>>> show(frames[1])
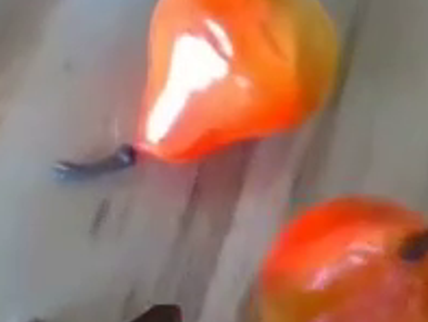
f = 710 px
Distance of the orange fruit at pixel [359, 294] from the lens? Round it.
4 in
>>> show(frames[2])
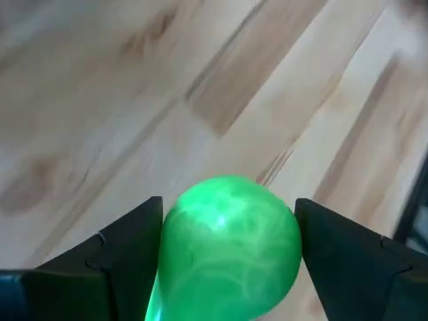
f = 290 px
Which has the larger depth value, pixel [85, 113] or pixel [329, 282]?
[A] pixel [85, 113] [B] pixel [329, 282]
[A]
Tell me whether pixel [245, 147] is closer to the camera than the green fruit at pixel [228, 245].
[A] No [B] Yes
[A]
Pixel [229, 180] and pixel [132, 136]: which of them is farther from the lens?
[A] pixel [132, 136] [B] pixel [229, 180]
[A]
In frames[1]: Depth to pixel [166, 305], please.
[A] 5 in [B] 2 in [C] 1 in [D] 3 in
[A]
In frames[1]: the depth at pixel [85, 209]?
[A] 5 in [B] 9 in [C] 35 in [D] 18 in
[A]
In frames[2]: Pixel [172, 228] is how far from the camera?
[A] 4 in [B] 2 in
[A]
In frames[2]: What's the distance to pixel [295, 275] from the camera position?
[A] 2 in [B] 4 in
[B]
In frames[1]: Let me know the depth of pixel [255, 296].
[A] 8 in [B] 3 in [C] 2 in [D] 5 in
[D]
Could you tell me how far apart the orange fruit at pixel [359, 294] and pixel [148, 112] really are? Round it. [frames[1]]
2 in
